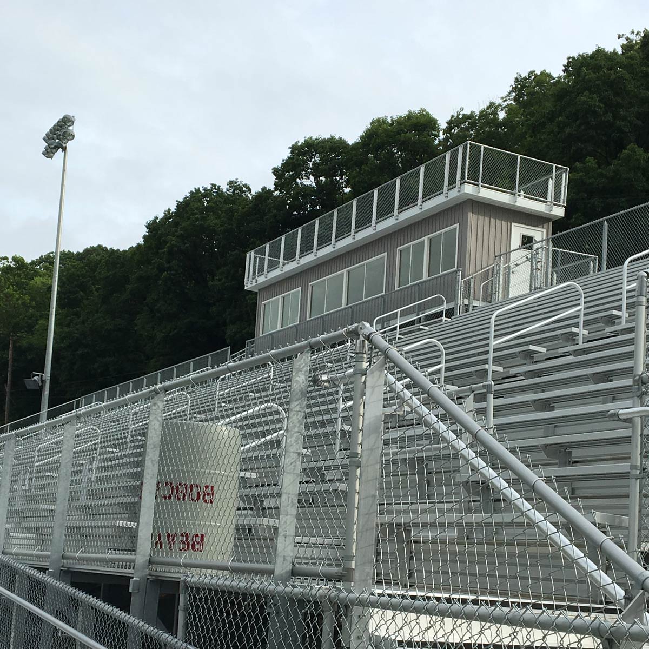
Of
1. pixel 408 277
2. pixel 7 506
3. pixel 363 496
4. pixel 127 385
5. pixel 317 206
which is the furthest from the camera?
pixel 317 206

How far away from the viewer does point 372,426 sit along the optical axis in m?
3.74

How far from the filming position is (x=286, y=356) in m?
4.57

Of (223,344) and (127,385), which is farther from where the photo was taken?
(223,344)

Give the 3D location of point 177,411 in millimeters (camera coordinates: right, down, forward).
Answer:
(-871, 513, 5770)

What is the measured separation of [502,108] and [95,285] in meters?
32.3

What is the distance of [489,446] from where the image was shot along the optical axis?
10.4 feet

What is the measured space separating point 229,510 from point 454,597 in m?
2.12

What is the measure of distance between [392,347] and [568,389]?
4.21 metres

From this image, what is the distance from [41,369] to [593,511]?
62146 mm

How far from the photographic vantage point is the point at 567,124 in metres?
35.6

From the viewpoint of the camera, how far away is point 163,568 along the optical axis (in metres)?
5.18

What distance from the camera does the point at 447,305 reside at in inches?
864

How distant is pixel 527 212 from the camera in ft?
77.8

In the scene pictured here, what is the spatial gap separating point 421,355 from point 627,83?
24.7 metres

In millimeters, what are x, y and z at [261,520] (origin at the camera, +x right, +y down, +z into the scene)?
(-303, 941, 4688)

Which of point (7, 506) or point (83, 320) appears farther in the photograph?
point (83, 320)

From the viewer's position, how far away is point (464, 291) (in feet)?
71.3

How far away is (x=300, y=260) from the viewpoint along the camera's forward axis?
28.7 metres

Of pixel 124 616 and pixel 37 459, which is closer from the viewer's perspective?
pixel 124 616

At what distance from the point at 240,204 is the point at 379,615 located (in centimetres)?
4854

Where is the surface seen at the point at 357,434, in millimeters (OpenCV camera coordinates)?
(126, 424, 3758)

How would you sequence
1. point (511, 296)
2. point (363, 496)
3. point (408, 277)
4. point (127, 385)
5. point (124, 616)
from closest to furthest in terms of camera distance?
point (363, 496) → point (124, 616) → point (511, 296) → point (408, 277) → point (127, 385)
